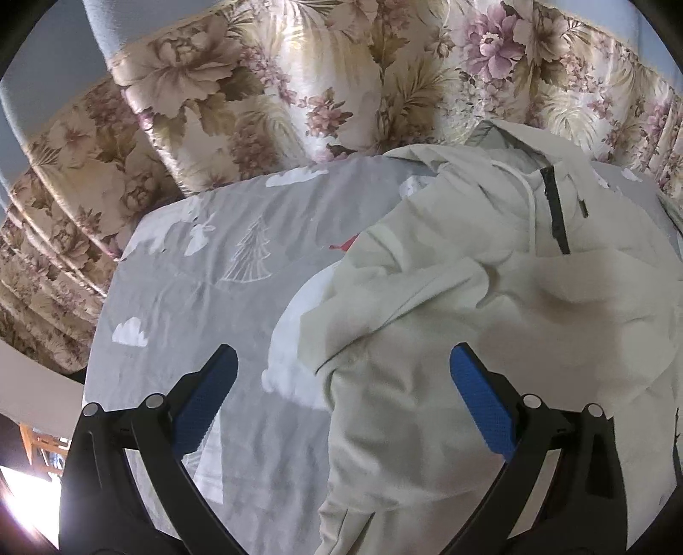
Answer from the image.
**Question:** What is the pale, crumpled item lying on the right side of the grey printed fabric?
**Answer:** A jacket

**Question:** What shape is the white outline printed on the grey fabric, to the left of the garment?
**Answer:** A pine tree

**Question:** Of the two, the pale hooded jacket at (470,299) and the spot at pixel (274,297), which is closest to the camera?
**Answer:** the pale hooded jacket at (470,299)

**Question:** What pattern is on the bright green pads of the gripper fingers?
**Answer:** The pads are blue and look plain

